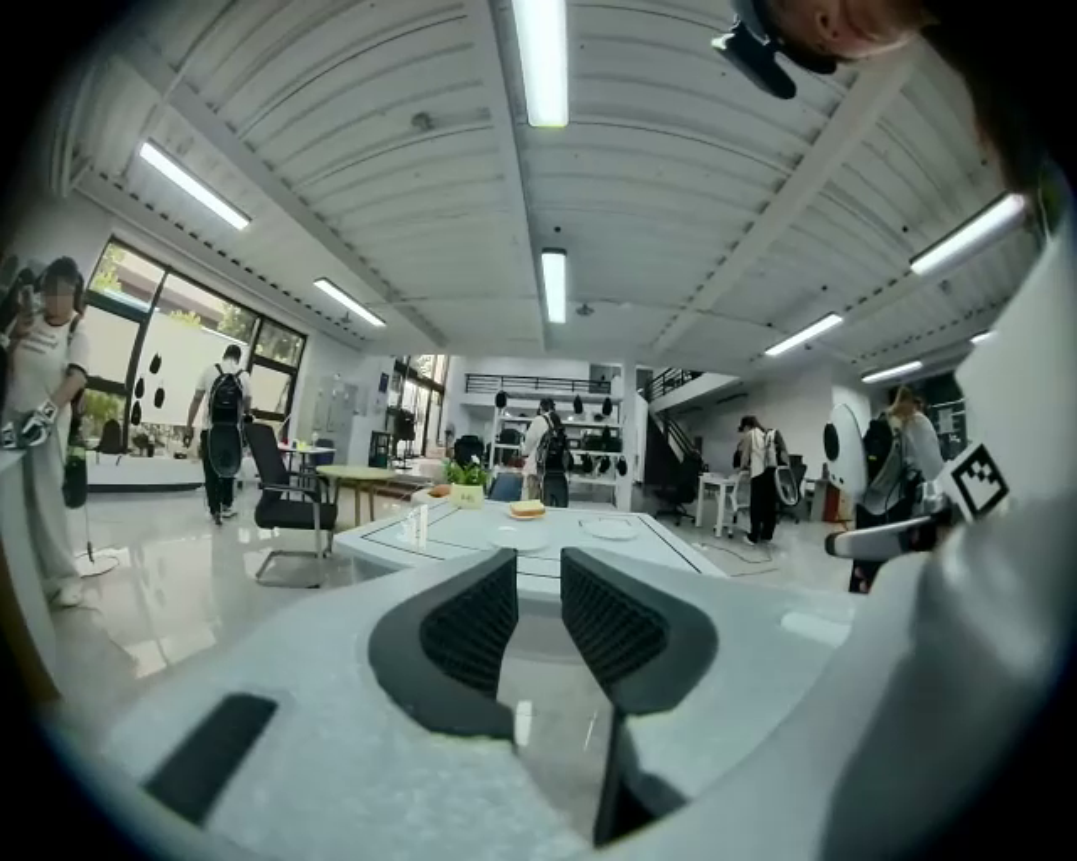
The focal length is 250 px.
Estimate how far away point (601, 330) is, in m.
3.742
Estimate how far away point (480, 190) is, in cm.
150.1
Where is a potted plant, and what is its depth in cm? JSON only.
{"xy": [468, 480], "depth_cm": 86.0}
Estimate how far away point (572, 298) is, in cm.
296.5
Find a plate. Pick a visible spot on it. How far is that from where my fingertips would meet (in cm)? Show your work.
Where the fingertips would meet: at (554, 539), depth ≈ 11.0 cm
Plate: at (525, 538), depth ≈ 57.7 cm
Forward = object depth − fingertip depth = 57.7 − 11.0 = 46.7 cm
Right of the fingertips ≈ -3.5 cm
Down from the fingertips ≈ 22.5 cm
Distance = √(forward² + right² + down²) = √(46.7² + (-3.5)² + 22.5²) = 52.0 cm
